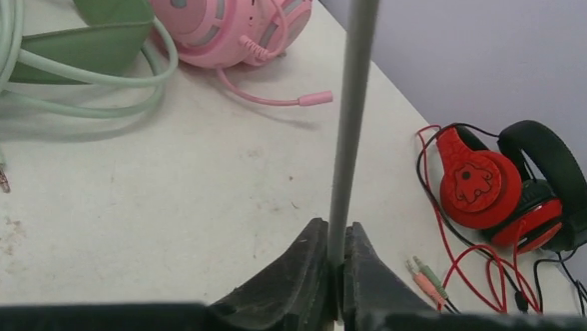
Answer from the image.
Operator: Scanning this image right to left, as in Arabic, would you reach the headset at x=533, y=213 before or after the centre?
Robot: before
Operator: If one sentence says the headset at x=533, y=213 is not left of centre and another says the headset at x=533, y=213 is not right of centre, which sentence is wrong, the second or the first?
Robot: the second
